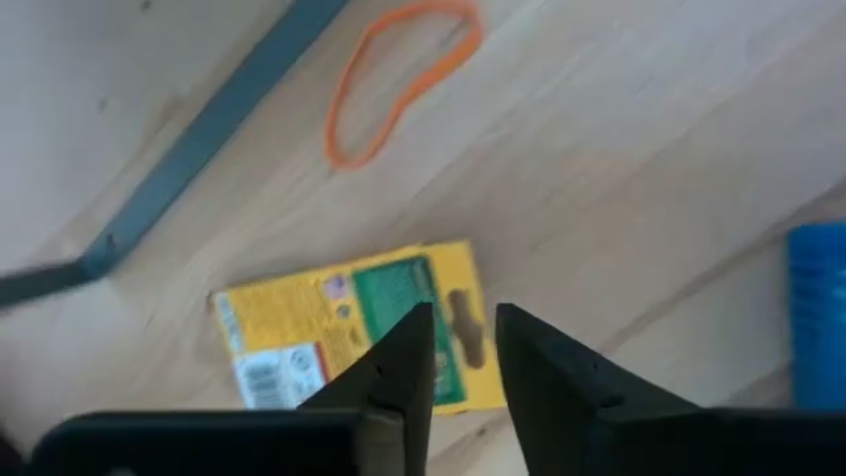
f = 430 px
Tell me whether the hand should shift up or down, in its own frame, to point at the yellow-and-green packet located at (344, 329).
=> Down.
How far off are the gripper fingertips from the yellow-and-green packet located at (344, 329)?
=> 83 mm.
